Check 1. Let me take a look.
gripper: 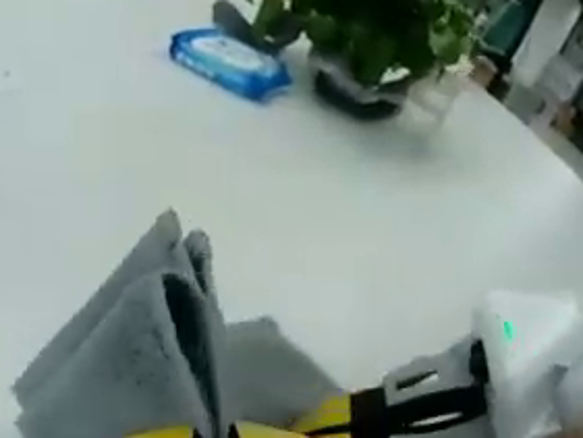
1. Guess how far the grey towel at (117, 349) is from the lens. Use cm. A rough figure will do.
I'd estimate 12 cm.
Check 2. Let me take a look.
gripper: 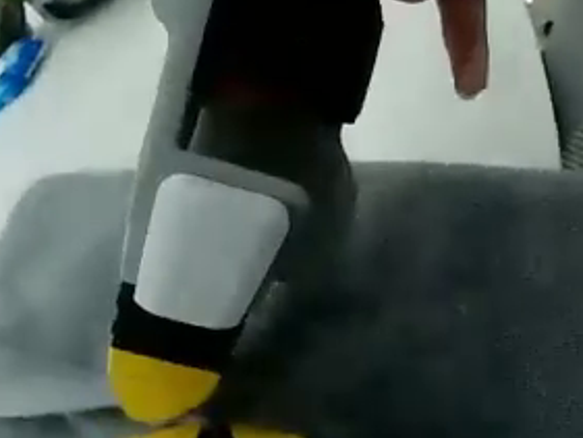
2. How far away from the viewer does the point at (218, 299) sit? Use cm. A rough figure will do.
That's 7 cm.
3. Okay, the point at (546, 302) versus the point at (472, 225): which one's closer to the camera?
The point at (546, 302), it seems.
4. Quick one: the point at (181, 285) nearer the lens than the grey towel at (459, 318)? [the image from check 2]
Yes
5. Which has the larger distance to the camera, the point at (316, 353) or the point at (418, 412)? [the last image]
The farther one is the point at (316, 353).
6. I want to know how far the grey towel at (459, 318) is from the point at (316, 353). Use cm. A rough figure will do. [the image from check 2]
Best guess: 5 cm.
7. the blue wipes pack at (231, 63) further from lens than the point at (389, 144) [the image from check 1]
No
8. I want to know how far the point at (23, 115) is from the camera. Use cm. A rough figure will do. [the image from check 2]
The point at (23, 115) sits about 41 cm away.
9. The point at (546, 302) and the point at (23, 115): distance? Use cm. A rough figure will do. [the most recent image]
49 cm
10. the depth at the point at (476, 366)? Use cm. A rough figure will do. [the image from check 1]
Approximately 18 cm.
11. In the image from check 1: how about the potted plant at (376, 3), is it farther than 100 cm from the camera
No
